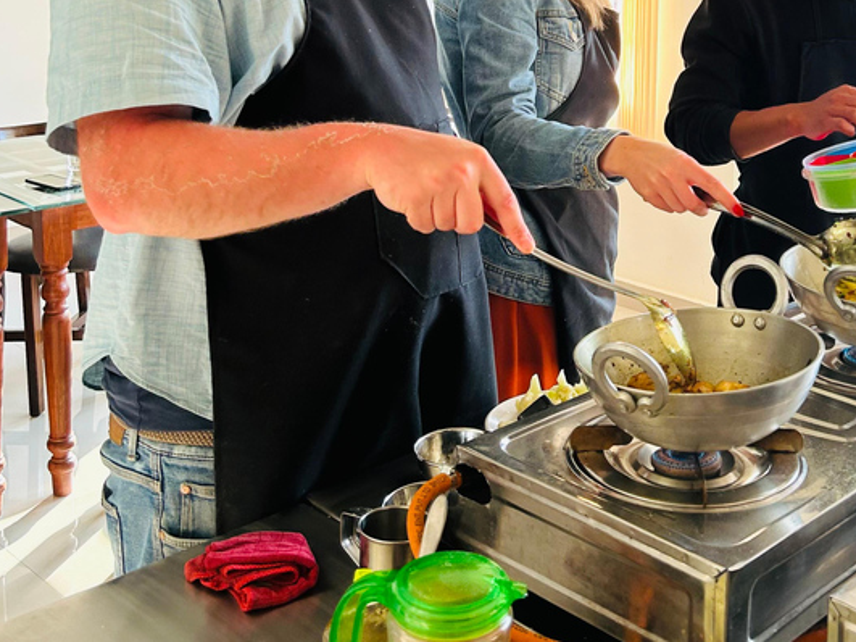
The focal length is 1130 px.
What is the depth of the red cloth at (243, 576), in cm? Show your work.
Edge pixels: (186, 580), (311, 549)
Real span ~ 12.8 cm
Apparent span = sqrt((311 - 186)**2 + (580 - 549)**2) = 129 px
Depth = focal length * real span / apparent span = 1130 * 12.8 / 129 = 112.1 cm
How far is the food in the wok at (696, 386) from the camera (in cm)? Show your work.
Edge pixels: (627, 380), (745, 388)
Real span ~ 11.9 cm
Apparent span = sqrt((745 - 627)**2 + (388 - 380)**2) = 118 px
Depth = focal length * real span / apparent span = 1130 * 11.9 / 118 = 114.0 cm
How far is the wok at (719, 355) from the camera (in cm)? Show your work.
Edge pixels: (604, 411), (818, 334)
Real span ~ 20.9 cm
Apparent span = sqrt((818 - 604)**2 + (411 - 334)**2) = 227 px
Depth = focal length * real span / apparent span = 1130 * 20.9 / 227 = 104.0 cm
